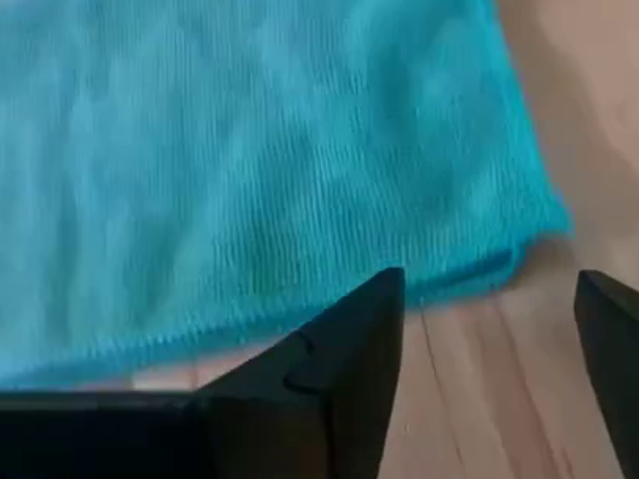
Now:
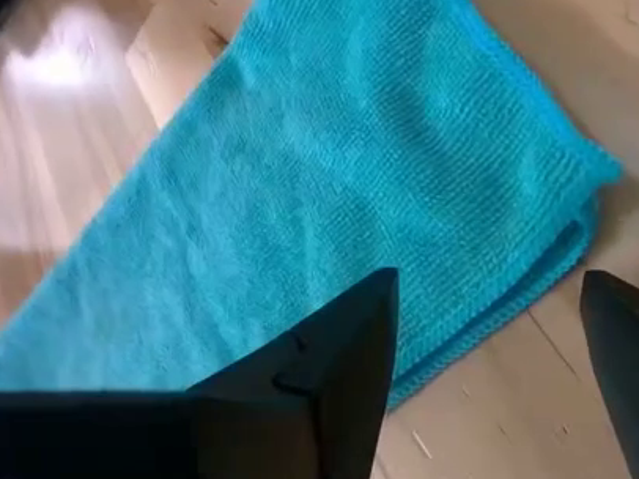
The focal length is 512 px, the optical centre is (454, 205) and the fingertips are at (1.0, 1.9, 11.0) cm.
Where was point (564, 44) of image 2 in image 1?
[561, 104]
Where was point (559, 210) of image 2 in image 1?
[500, 234]
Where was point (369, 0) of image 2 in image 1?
out of view
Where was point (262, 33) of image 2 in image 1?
out of view
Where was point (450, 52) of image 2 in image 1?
[462, 53]
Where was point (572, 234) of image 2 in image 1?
[501, 261]
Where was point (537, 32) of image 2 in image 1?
[543, 80]
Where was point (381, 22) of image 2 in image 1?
out of view
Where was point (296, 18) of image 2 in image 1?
out of view
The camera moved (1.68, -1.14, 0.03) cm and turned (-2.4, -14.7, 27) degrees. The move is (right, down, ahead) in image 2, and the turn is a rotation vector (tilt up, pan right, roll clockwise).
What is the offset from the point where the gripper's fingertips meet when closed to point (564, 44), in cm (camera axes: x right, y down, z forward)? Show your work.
Match in image 1: (561, 104)
Lens distortion: small
Corrected for the turn = (561, 104) rotated by (2.4, 14.7, -27) degrees = (635, 0)
Disparity in x = 635 − 564 = 71 px
Pixels from centre = 635 − 454 = 181 px
Depth = (focal length × move right − pixels from centre × move ahead) / disparity = (512 × 1.68 − 181 × 0.03) / 71 = (860.16 − 5.43) / 71 = 854.73 / 71 = 12.0 cm
Right of the camera = (x − centre x) × depth / focal length = (564 − 454) × 12.0 / 512 = 2.6 cm
Down from the camera = (y − centre y) × depth / focal length = (44 − 205) × 12.0 / 512 = -3.8 cm
Offset = (right, down, depth) − fingertips = (2.6, -3.8, 12.0) − (1.0, 1.9, 11.0) = (1.6, -5.7, 1.0) cm
Between the fingers? no
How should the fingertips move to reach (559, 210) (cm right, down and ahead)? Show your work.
Match in image 1: (500, 234)
Lens distortion: small
Corrected for the turn = (500, 234) rotated by (2.4, 14.7, -27) degrees = (637, 157)
Disparity in x = 637 − 559 = 78 px
Pixels from centre = 637 − 454 = 183 px
Depth = (focal length × move right − pixels from centre × move ahead) / disparity = (512 × 1.68 − 183 × 0.03) / 78 = (860.16 − 5.49) / 78 = 854.67 / 78 = 11.0 cm
Right of the camera = (x − centre x) × depth / focal length = (559 − 454) × 11.0 / 512 = 2.3 cm
Down from the camera = (y − centre y) × depth / focal length = (210 − 205) × 11.0 / 512 = 0.1 cm
Offset = (right, down, depth) − fingertips = (2.3, 0.1, 11.0) − (1.0, 1.9, 11.0) = (1.3, -1.8, 0.0) cm
Between the fingers? maybe
